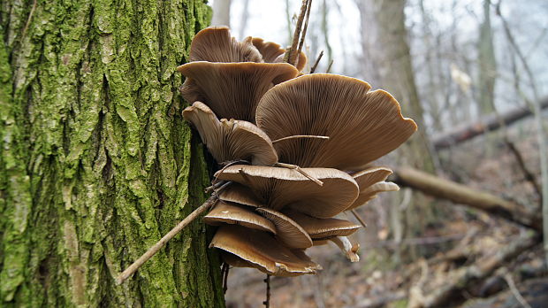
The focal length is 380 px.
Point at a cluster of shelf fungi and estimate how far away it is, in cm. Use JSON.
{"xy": [285, 150], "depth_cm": 30.9}
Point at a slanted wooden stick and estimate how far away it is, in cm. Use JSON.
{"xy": [169, 236], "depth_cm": 24.5}
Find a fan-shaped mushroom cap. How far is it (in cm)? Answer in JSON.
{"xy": [334, 119], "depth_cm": 29.4}
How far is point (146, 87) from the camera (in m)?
0.28
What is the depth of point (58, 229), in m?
0.24
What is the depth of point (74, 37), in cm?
26.3
